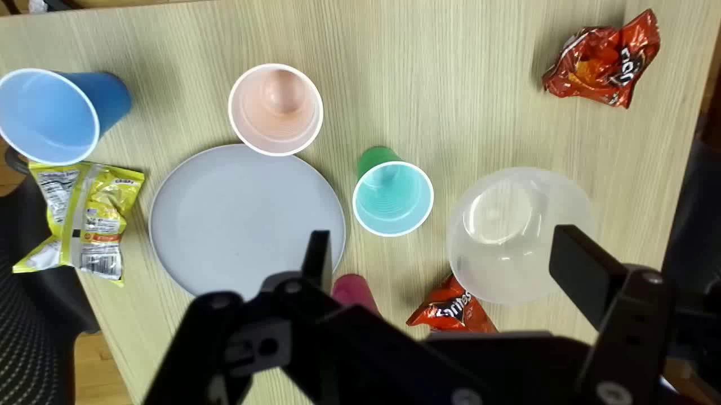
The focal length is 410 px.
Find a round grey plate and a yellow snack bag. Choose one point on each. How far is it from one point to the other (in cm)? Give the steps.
Round grey plate: pixel (244, 201), depth ≈ 56.5 cm
Yellow snack bag: pixel (88, 190), depth ≈ 50.2 cm
Gap in the image plane ≈ 17.1 cm
Depth gap = 56.5 − 50.2 = 6.3 cm
Straight-line distance = √(gap in the image plane² + depth gap²) = √(17.1² + 6.3²) = 18.2 cm
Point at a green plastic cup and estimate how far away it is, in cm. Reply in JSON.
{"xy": [394, 187], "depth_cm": 56.1}
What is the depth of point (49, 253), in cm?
48.4
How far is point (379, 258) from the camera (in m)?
0.630
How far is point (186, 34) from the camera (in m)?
0.481
